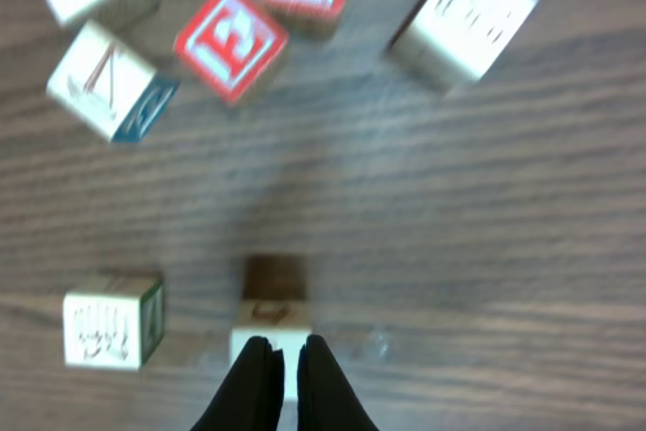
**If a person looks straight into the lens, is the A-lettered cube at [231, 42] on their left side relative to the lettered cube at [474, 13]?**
no

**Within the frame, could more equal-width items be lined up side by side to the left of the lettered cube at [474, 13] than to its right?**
yes

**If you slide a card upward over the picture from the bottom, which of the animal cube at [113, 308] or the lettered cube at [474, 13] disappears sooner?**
the animal cube

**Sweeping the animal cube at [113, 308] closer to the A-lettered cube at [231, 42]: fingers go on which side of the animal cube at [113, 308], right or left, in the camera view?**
left

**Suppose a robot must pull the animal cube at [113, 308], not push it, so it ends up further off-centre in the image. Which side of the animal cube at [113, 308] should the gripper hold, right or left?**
left

